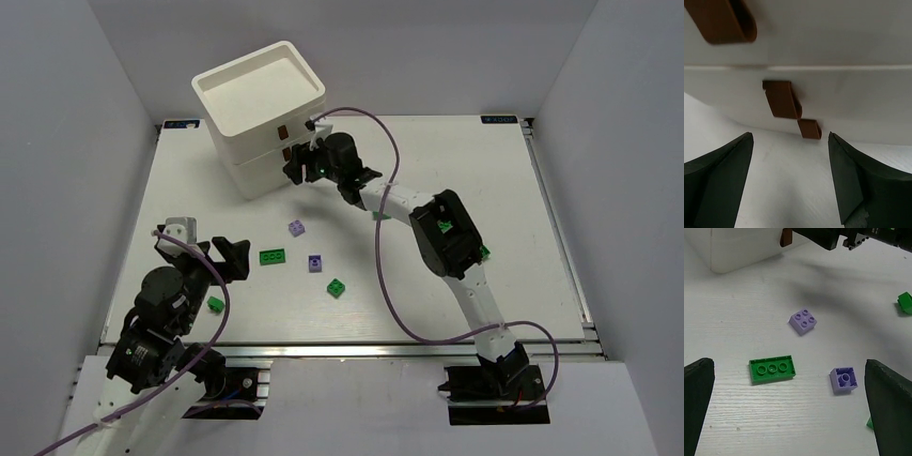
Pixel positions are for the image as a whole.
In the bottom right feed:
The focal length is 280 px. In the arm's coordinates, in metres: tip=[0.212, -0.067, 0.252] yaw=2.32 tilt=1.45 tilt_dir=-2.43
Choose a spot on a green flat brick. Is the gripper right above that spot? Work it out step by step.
Green flat brick: pixel (771, 370)
Spot straight below the gripper: (737, 443)
Error right in the image: about 0.034 m
Error up in the image: about 0.103 m
Image right, in the arm's axes = (cos(yaw), sin(yaw)) = (cos(2.32), sin(2.32)) = (-0.681, 0.732)
Image up, in the arm's axes = (-sin(yaw), cos(yaw)) = (-0.732, -0.681)
Move = error right * image right + error up * image up = 0.034 * (-0.681, 0.732) + 0.103 * (-0.732, -0.681) = (-0.099, -0.045) m
Target = tip + move = (0.212, -0.067) + (-0.099, -0.045) = (0.113, -0.112) m
Distance to move = sqrt((-0.099)^2 + (-0.045)^2) = 0.109 m
Lined up (within 0.02 m)? 0.109 >= 0.02, so no
